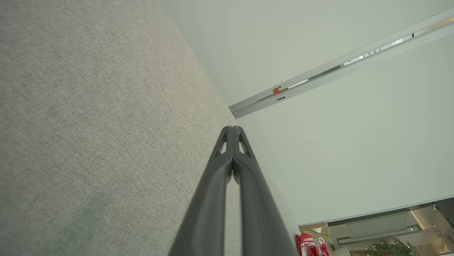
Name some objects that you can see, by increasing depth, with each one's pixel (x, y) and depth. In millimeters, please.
white partition panel: [247, 48], 667 mm
white partition panel: [379, 137], 764 mm

